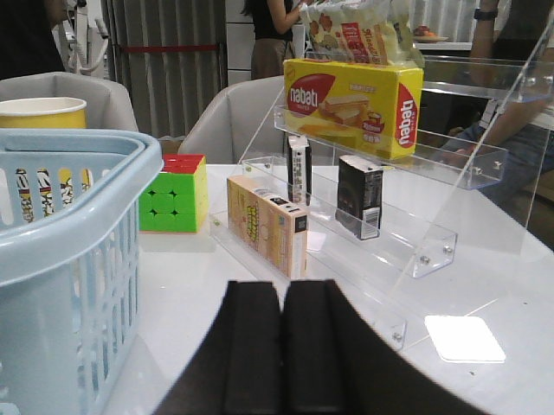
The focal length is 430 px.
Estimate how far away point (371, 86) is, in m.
0.440
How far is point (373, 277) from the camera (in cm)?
50.4
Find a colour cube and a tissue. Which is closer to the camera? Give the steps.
Colour cube: pixel (173, 194), depth ≈ 57.9 cm
Tissue: pixel (358, 196), depth ≈ 41.3 cm
Depths: 41.3 < 57.9
Closer to the camera: tissue
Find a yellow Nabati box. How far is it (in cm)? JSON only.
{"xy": [351, 96], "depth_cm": 46.7}
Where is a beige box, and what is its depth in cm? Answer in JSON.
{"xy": [267, 225], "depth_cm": 50.2}
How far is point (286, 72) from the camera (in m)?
0.559
